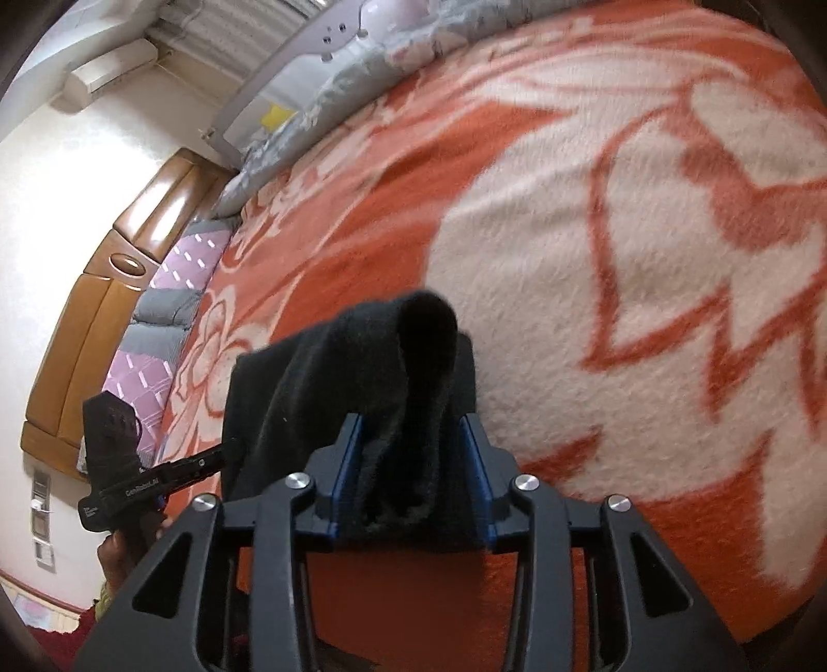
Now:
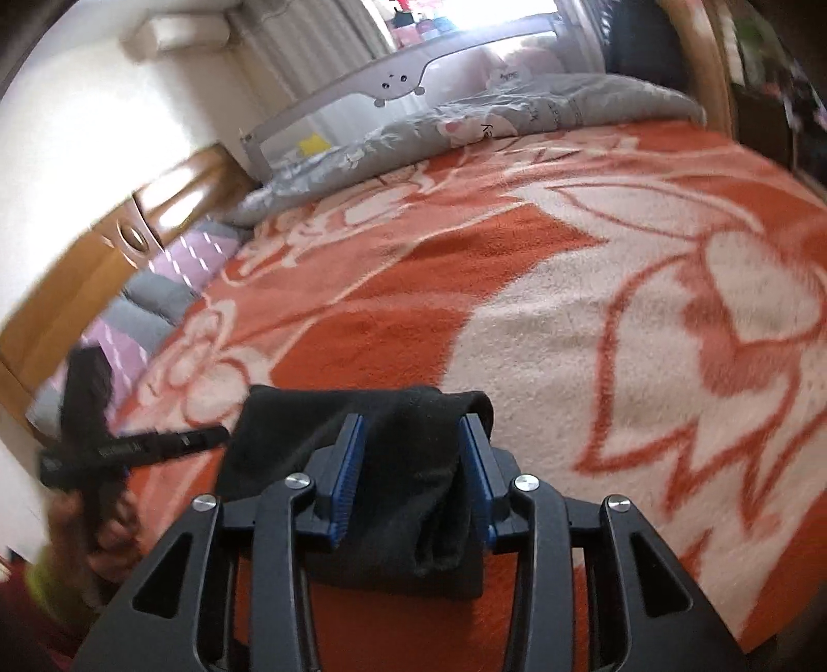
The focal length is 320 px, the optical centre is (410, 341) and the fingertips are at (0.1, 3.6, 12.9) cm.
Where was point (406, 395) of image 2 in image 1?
[343, 317]
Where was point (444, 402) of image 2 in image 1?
[378, 314]
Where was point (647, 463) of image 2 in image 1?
[676, 346]
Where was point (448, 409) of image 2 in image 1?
[381, 320]
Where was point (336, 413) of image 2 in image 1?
[291, 361]
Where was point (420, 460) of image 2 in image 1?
[370, 389]
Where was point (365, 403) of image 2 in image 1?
[311, 339]
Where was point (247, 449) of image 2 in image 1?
[238, 420]
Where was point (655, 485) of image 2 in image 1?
[690, 374]
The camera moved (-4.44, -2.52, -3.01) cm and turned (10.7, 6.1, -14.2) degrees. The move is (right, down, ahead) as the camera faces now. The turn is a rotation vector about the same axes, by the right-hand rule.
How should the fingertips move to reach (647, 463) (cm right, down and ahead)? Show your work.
Match in image 1: (676, 346)
Lens distortion: too large to triangulate
Depth ≈ 15.5 cm
Right of the camera ≈ 15.7 cm
Down from the camera ≈ 8.1 cm
Offset = (right, down, depth) - fingertips = (15.7, 8.1, 15.5) - (0.1, 3.6, 12.9) = (15.6, 4.5, 2.6) cm
Is that point where the fingertips would close? no
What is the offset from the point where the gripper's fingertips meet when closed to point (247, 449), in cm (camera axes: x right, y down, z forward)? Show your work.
Match in image 1: (238, 420)
Lens distortion: large, but it mostly cancels out here
Corrected for the turn = (238, 420) rotated by (-10.7, -6.1, 14.2) degrees = (156, 438)
Parallax in x = 156 - 247 = -91 px
Pixels from centre = 156 - 410 = -254 px
Depth = (focal length · move right - pixels from centre · move ahead) / parallax = (320 · (-4.44) - (-254) · (-3.01)) / (-91) = (-1420.8 - 764.54) / (-91) = -2185.34 / (-91) = 24.0 cm
Right of the camera ≈ -14.1 cm
Down from the camera ≈ 9.4 cm
Offset = (right, down, depth) - fingertips = (-14.1, 9.4, 24.0) - (0.1, 3.6, 12.9) = (-14.2, 5.8, 11.1) cm
Is that point where the fingertips would close? no
